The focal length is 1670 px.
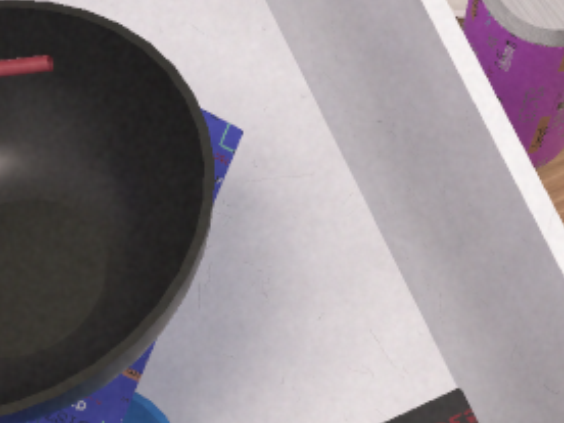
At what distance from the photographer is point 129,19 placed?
27.78 inches

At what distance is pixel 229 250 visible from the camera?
673 millimetres

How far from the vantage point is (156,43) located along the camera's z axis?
0.702 meters

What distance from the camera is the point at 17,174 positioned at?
0.536 m

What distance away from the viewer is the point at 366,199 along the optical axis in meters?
0.674

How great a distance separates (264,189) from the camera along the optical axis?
68.1 cm

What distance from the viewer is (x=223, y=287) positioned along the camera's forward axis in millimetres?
668

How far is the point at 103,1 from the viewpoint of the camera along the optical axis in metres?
0.708

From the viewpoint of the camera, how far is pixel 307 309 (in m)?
0.665
